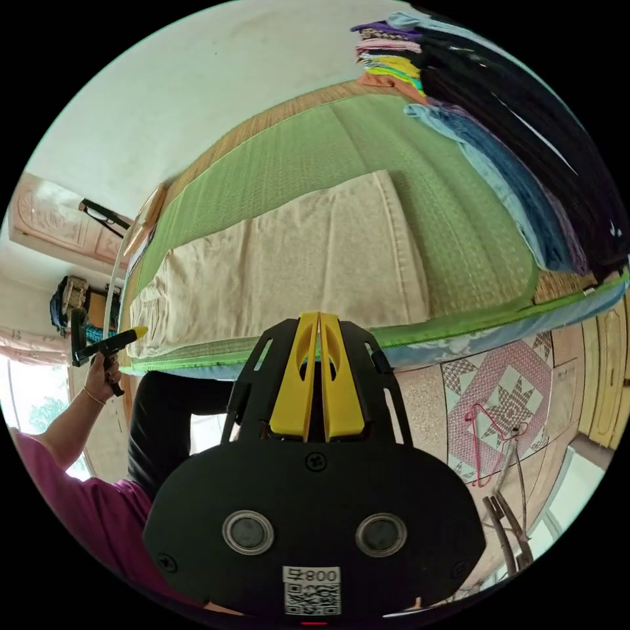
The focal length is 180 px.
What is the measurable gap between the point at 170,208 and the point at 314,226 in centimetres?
93.4

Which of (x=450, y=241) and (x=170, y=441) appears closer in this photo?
(x=450, y=241)

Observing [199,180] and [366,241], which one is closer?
[366,241]

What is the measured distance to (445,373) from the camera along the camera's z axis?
0.721 meters

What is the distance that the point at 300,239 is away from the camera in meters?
0.305

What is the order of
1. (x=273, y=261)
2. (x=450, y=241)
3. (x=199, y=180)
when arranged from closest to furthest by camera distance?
(x=450, y=241) < (x=273, y=261) < (x=199, y=180)

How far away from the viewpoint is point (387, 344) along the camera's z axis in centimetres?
23.8

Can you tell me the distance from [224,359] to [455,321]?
0.400 m

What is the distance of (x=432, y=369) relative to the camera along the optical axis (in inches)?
30.02

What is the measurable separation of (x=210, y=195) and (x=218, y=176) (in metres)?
0.101

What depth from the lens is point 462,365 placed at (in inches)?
26.94

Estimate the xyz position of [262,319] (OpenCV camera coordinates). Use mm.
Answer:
(-94, -3, 307)

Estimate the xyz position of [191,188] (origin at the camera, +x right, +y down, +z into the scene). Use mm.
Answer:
(-580, -612, 598)

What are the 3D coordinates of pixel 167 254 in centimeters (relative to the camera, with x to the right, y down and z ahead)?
(-53.0, -23.5, 49.5)

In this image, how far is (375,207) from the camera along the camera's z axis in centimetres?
26.0

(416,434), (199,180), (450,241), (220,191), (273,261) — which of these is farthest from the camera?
(416,434)

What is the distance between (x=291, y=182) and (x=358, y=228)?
0.234 meters

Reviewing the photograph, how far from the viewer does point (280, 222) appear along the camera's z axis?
330 millimetres

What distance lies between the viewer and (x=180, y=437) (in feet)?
1.425

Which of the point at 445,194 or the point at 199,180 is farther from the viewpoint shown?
the point at 199,180

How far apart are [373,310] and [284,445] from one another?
214 millimetres

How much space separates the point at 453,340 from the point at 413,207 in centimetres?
22.2

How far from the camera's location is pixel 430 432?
71.3 cm
